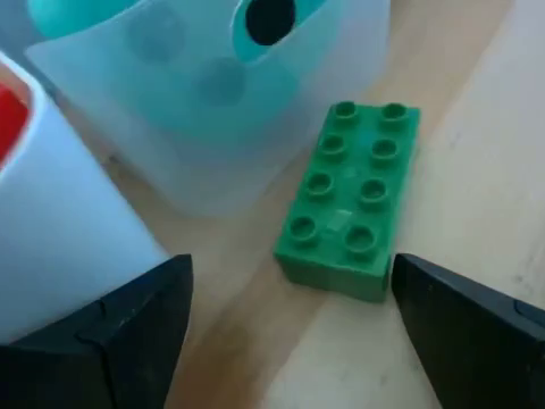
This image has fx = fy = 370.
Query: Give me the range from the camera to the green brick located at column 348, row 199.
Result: 11.1 cm, roughly.
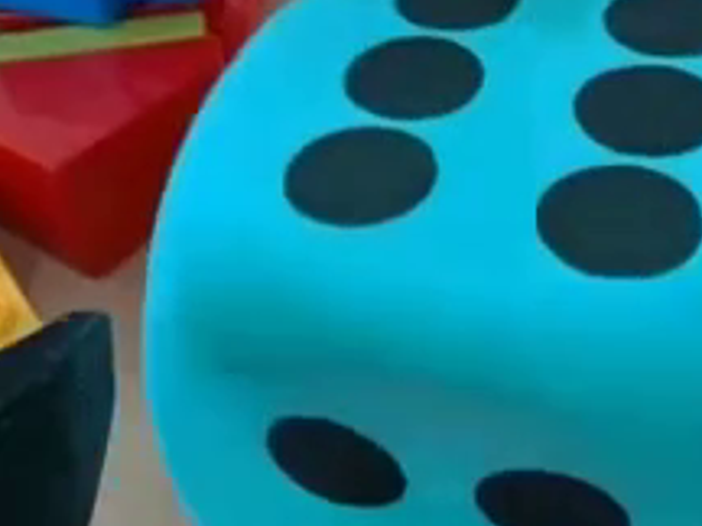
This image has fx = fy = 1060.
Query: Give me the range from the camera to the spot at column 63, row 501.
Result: 9.7 cm, roughly.
